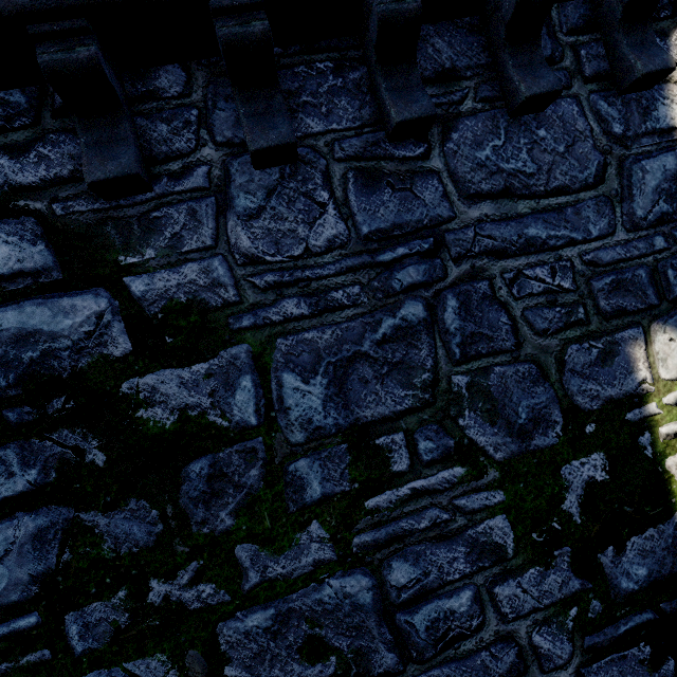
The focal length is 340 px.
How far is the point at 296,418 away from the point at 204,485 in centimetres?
73

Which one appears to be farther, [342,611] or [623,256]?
[623,256]

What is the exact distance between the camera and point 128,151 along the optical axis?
2.11 m

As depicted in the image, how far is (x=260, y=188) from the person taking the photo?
2.36 meters

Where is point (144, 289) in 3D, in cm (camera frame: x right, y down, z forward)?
(-128, -32, 224)

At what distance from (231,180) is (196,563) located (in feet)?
8.41

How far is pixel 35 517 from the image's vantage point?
210cm

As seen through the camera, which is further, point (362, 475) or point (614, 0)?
point (614, 0)

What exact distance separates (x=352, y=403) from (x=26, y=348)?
6.94 feet

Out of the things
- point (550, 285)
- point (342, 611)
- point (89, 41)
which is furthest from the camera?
point (550, 285)

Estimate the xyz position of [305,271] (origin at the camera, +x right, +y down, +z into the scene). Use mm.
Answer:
(-234, -471, 2375)

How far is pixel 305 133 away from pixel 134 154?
1.12 m

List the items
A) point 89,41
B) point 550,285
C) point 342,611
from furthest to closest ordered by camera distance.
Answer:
point 550,285
point 342,611
point 89,41

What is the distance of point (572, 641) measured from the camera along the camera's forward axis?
249cm

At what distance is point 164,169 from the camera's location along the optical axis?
90.1 inches

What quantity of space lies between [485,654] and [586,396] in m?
2.01

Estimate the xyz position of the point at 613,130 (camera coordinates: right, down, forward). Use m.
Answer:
(2.22, -1.68, 2.73)

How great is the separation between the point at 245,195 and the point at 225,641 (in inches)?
117

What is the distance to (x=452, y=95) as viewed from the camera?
2.57 meters

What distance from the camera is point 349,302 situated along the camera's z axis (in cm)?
240

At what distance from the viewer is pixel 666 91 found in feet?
9.24

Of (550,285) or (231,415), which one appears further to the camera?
(550,285)

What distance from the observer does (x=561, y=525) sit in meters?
2.52
